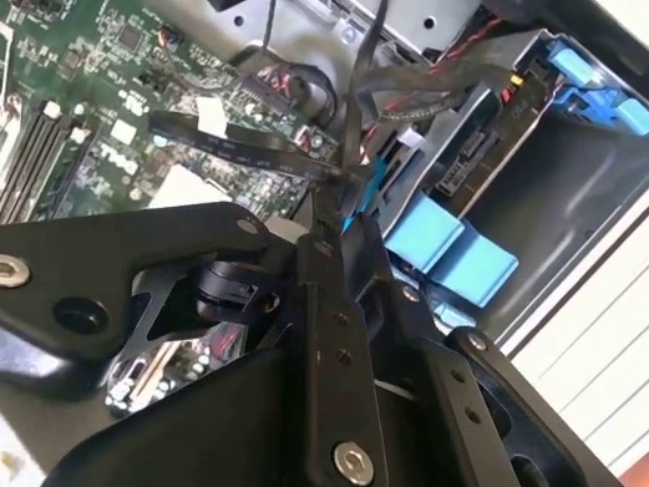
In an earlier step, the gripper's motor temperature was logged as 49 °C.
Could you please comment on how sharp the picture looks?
Somewhat soft, but clear enough.
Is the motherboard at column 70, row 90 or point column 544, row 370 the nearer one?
motherboard at column 70, row 90
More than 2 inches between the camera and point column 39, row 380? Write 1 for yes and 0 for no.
1
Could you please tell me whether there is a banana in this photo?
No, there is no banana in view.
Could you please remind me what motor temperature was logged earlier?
The motor temperature was logged as 49 °C.
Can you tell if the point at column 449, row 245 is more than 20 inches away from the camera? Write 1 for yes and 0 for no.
0
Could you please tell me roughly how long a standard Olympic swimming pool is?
50 metres.
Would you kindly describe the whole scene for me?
A black mechanical gripper reaches into what looks like an open computer case. Inside are a green circuit board, dark cables and some bright blue plastic parts. A pale surface with lines is visible at the right edge.
